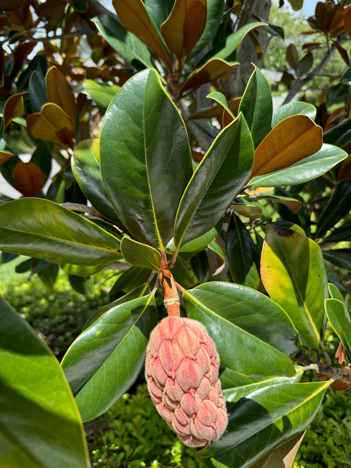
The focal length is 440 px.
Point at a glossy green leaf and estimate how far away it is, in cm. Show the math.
Location: (145, 159)
Edges: (139, 73), (152, 245)
Size in the image = √((152 - 139)² + (245 - 73)²) = 172 px
Actual size ≈ 14.0 cm
Depth = focal length × actual size / size in the image = 440 × 14.0 / 172 = 35.8 cm
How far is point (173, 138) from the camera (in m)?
0.355
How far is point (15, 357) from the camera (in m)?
0.255
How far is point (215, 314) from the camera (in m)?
0.398
